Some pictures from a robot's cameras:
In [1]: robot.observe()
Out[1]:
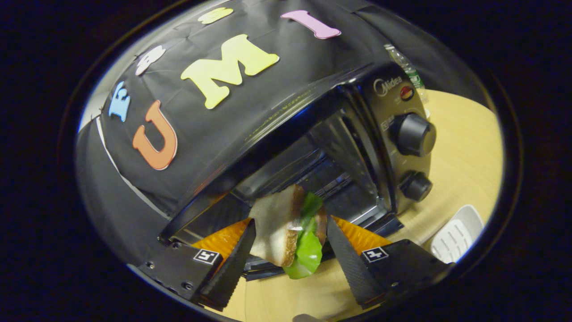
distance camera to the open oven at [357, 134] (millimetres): 94
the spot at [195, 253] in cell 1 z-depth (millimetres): 60
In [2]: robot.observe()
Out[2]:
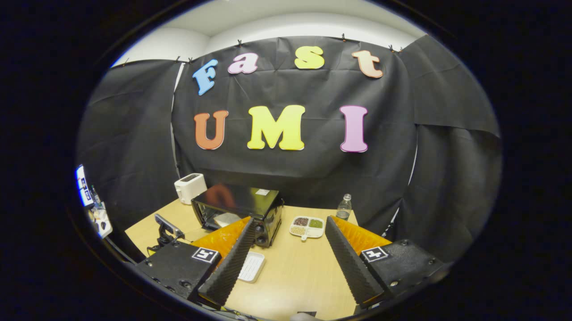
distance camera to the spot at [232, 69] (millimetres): 758
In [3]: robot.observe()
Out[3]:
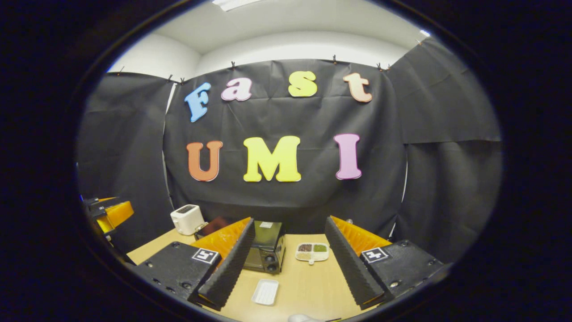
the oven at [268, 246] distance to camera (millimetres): 409
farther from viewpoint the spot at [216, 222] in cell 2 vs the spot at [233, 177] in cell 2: spot at [233, 177] in cell 2
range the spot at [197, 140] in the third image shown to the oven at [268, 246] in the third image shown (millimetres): 906
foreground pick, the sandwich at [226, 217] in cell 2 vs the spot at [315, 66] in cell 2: sandwich at [226, 217] in cell 2
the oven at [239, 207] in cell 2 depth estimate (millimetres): 473
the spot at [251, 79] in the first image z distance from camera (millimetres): 426
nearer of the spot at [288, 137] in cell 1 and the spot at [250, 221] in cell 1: spot at [288, 137] in cell 1
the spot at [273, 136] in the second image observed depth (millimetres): 839
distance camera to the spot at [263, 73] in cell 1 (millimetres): 419
